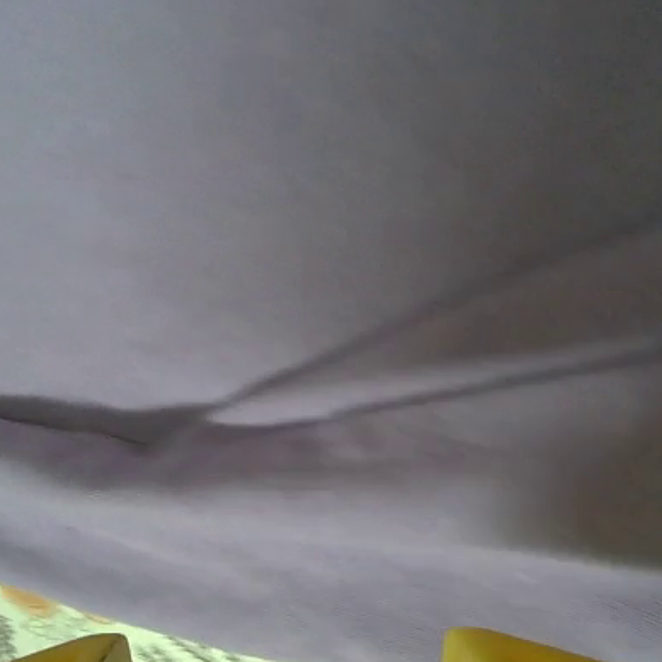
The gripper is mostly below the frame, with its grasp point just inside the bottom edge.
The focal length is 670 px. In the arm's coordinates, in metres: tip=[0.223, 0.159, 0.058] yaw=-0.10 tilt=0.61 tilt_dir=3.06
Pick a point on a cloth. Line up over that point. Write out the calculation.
Cloth: pixel (310, 332)
Where the gripper would land: (416, 512)
Gap right in the picture ~ -0.025 m
Gap up in the picture ~ 0.031 m
Picture right, in the arm's axes = (cos(yaw), sin(yaw)) = (cos(-0.10), sin(-0.10)) = (0.995, -0.100)
Picture up, in the arm's axes = (-sin(yaw), cos(yaw)) = (0.100, 0.995)
Move = gap right * picture right + gap up * picture up = -0.025 * (0.995, -0.100) + 0.031 * (0.100, 0.995) = (-0.022, 0.033) m
Target = tip + move = (0.223, 0.159) + (-0.022, 0.033) = (0.201, 0.192) m
Distance to move = sqrt((-0.022)**2 + 0.033**2) = 0.040 m
Already lined up (within 0.02 m)? 0.040 >= 0.02, so no
